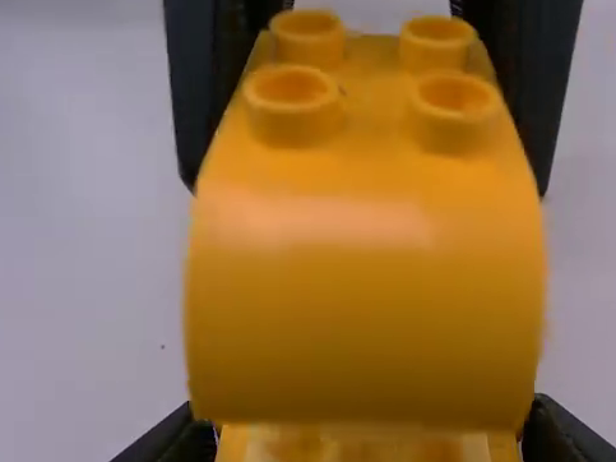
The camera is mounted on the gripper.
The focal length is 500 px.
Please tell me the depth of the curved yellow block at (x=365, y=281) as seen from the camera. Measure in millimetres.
approximately 47 mm
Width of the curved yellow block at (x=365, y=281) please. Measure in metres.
approximately 0.034 m
